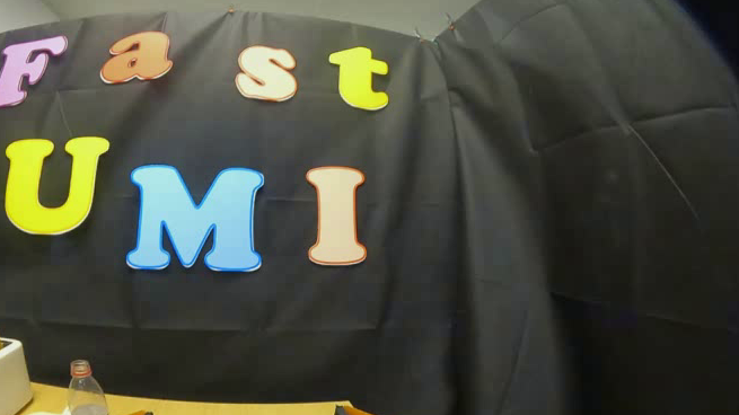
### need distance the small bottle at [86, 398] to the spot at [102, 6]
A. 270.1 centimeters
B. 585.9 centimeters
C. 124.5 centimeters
A. 270.1 centimeters

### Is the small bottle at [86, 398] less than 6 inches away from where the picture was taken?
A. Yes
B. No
B. No

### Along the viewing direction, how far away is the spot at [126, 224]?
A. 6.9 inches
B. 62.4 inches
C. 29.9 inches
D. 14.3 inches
C. 29.9 inches

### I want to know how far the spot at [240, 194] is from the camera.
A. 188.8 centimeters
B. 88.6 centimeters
B. 88.6 centimeters

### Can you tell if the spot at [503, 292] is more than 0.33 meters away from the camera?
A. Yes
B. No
A. Yes

